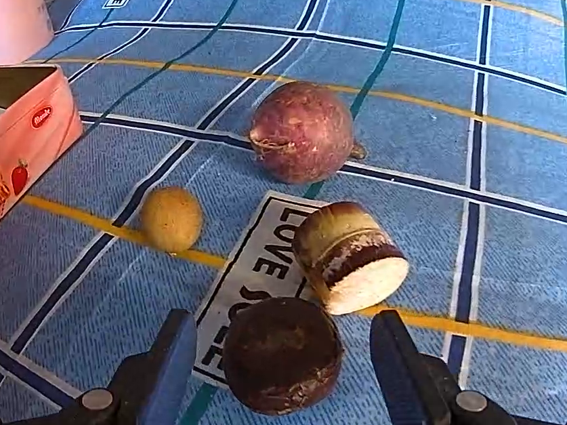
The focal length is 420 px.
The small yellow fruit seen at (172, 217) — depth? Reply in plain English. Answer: The z-distance from the camera to the small yellow fruit seen at (172, 217) is 16.5 cm.
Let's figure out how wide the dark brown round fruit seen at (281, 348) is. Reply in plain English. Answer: The width of the dark brown round fruit seen at (281, 348) is 3.2 cm.
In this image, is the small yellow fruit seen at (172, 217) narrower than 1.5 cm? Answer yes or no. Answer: No.
